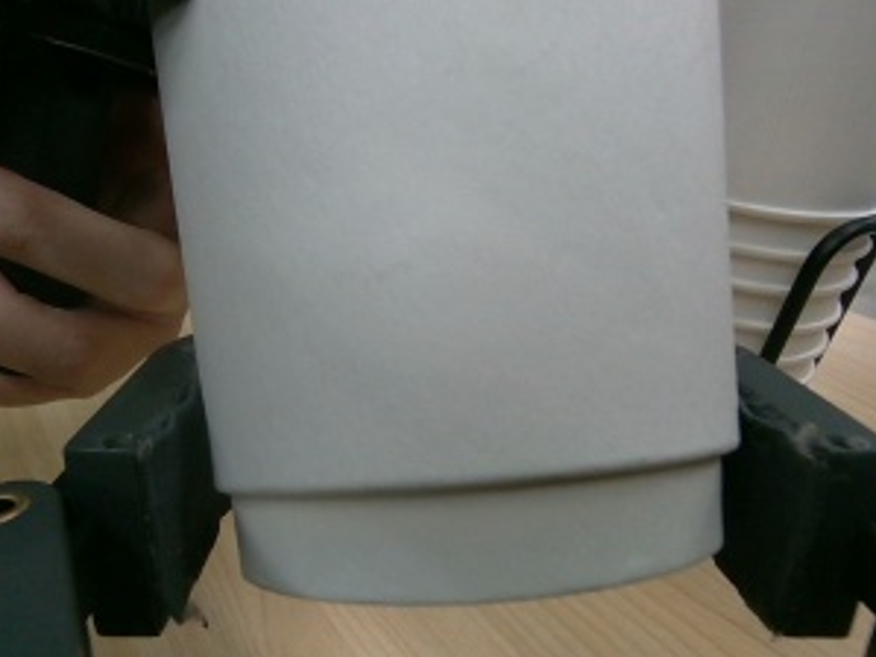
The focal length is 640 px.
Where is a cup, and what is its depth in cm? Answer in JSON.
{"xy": [435, 250], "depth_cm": 5.9}
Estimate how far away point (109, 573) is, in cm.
6.8
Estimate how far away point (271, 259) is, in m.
0.063
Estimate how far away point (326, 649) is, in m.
0.202
